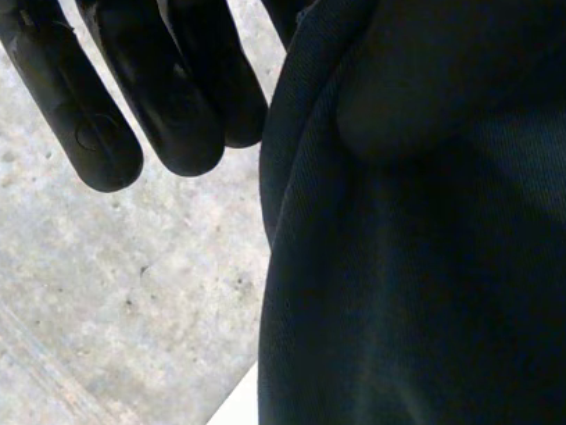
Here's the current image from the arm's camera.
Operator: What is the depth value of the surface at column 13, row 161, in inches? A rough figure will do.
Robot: 22
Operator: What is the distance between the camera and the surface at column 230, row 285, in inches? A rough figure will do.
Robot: 25
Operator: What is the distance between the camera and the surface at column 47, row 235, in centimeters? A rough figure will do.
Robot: 56
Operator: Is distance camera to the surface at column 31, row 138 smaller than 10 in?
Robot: no
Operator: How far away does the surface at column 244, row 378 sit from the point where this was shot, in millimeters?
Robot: 623
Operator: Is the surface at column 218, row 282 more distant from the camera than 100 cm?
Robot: no
